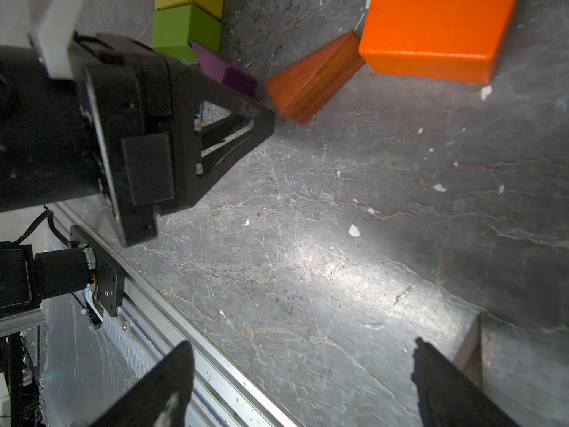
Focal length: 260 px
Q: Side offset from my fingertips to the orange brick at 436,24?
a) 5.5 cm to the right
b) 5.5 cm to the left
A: a)
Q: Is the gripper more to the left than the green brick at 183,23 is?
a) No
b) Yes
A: a)
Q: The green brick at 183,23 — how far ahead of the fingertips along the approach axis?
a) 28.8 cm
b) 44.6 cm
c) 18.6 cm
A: c)
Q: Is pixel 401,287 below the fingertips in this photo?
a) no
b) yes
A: a)
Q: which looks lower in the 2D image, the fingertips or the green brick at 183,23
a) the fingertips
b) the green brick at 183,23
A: a)
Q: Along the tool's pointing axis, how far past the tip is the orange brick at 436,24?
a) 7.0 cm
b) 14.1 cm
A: a)
